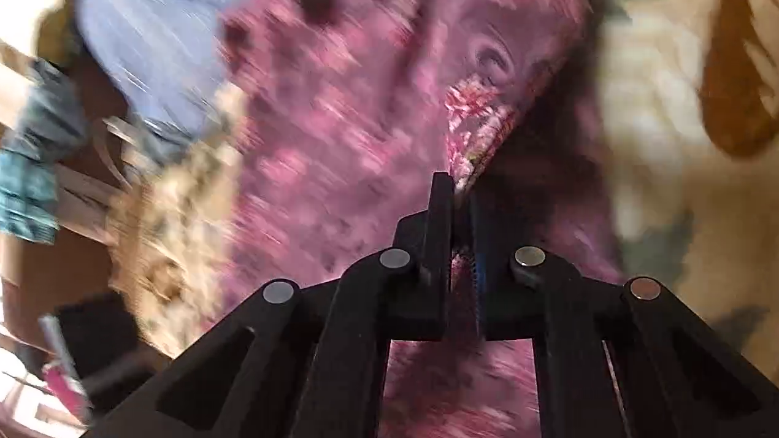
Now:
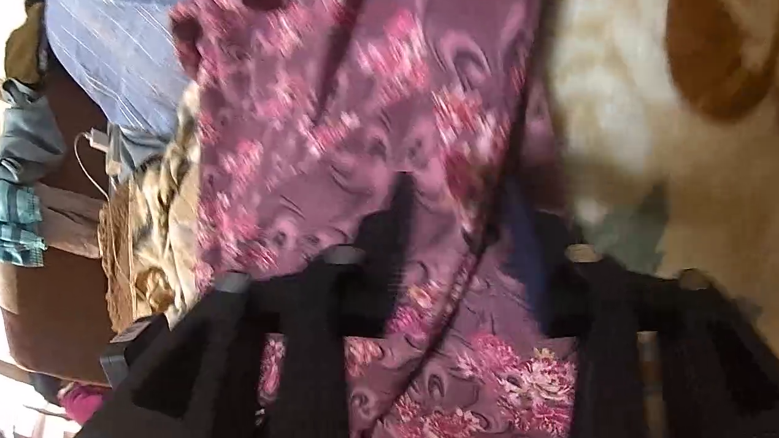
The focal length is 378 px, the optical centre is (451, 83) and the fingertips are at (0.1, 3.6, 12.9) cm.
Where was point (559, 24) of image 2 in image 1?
[610, 68]
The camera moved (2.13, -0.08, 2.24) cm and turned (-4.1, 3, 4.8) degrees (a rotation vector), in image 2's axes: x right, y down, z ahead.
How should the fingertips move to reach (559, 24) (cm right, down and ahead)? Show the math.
In image 1: (610, 68)
Lens distortion: too large to triangulate
Depth ≈ 14.9 cm
Right of the camera ≈ 4.4 cm
Down from the camera ≈ -2.4 cm
Offset = (right, down, depth) - fingertips = (4.4, -2.4, 14.9) - (0.1, 3.6, 12.9) = (4.3, -6.0, 2.0) cm
Is that point where the fingertips would close? no
